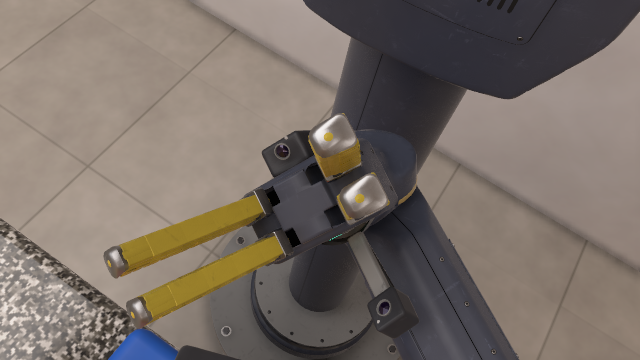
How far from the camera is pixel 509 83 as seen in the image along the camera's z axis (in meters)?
0.48

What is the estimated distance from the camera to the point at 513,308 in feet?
5.07

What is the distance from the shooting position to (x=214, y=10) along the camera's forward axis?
190.3 cm

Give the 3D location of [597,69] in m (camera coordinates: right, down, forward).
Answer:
(0.637, -0.254, 1.250)

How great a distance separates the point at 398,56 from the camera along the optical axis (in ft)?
1.63

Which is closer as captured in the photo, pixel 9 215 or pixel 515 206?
pixel 9 215

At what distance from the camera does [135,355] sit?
462mm

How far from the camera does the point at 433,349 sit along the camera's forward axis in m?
0.40

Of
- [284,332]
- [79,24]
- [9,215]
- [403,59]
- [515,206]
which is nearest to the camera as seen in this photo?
[403,59]

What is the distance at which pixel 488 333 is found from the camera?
39.6cm

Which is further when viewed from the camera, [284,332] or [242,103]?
[242,103]

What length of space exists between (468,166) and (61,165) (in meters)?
1.24

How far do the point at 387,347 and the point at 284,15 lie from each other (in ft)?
3.41

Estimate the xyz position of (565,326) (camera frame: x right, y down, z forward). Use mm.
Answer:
(694, 414, 1539)

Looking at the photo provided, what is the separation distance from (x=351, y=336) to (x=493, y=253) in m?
0.56

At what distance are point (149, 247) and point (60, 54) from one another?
1.70 meters

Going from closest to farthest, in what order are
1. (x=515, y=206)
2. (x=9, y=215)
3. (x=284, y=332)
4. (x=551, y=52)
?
(x=551, y=52) < (x=284, y=332) < (x=9, y=215) < (x=515, y=206)

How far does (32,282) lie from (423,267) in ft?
1.18

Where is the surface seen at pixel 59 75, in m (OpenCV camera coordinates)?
(-0.822, -0.330, 1.718)

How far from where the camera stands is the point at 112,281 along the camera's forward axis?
143.1 cm

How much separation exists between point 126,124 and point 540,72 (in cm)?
143.6

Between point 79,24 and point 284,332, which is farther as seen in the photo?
point 79,24

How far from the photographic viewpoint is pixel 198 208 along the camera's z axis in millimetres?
1563
